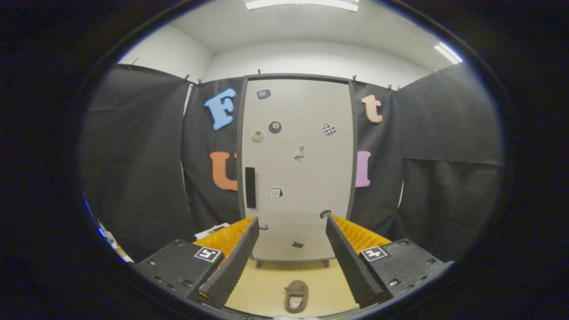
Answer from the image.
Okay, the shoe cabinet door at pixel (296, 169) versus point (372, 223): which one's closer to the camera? The shoe cabinet door at pixel (296, 169)
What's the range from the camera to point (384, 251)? ~61 mm
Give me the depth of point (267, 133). ~440 mm
